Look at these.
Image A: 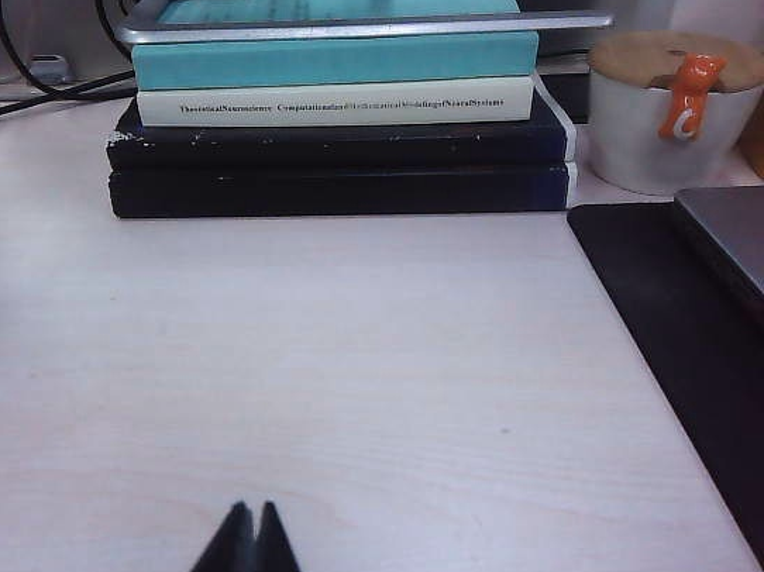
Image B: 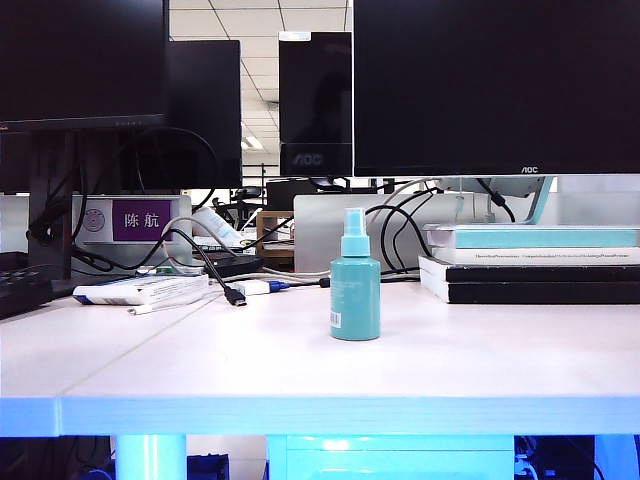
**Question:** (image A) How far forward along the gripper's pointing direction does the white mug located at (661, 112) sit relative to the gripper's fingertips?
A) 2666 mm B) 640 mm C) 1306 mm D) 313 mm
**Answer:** D

